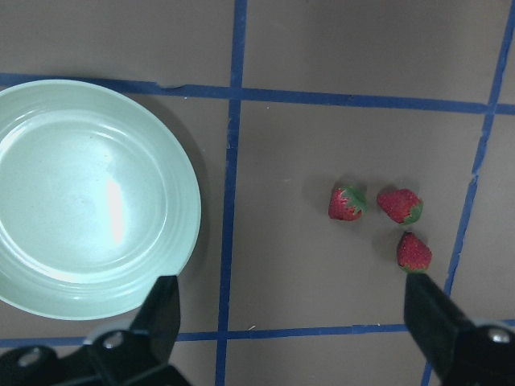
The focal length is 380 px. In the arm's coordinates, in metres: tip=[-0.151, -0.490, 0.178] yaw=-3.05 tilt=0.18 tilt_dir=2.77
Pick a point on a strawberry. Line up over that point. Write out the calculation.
Strawberry: at (401, 204)
Going straight down, the gripper lands at: (247, 178)
Error right in the image: about 0.133 m
Error up in the image: about -0.025 m
Image right, in the arm's axes = (cos(yaw), sin(yaw)) = (cos(-3.05), sin(-3.05)) = (-0.996, -0.091)
Image up, in the arm's axes = (-sin(yaw), cos(yaw)) = (0.091, -0.996)
Move = error right * image right + error up * image up = 0.133 * (-0.996, -0.091) + (-0.025) * (0.091, -0.996) = (-0.135, 0.013) m
Goal = tip + move = (-0.151, -0.490) + (-0.135, 0.013) = (-0.286, -0.477) m
Length of the move = sqrt((-0.135)^2 + 0.013^2) = 0.136 m
Lined up before the move (within 0.02 m)? 0.136 >= 0.02, so no
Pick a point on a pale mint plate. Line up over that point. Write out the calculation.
Pale mint plate: at (100, 197)
Going straight down, the gripper lands at: (247, 178)
Error right in the image: about -0.123 m
Error up in the image: about -0.009 m
Image right, in the arm's axes = (cos(yaw), sin(yaw)) = (cos(-3.05), sin(-3.05)) = (-0.996, -0.091)
Image up, in the arm's axes = (-sin(yaw), cos(yaw)) = (0.091, -0.996)
Move = error right * image right + error up * image up = -0.123 * (-0.996, -0.091) + (-0.009) * (0.091, -0.996) = (0.122, 0.020) m
Goal = tip + move = (-0.151, -0.490) + (0.122, 0.020) = (-0.029, -0.470) m
Length of the move = sqrt(0.122^2 + 0.020^2) = 0.124 m
Lined up before the move (within 0.02 m)? 0.124 >= 0.02, so no
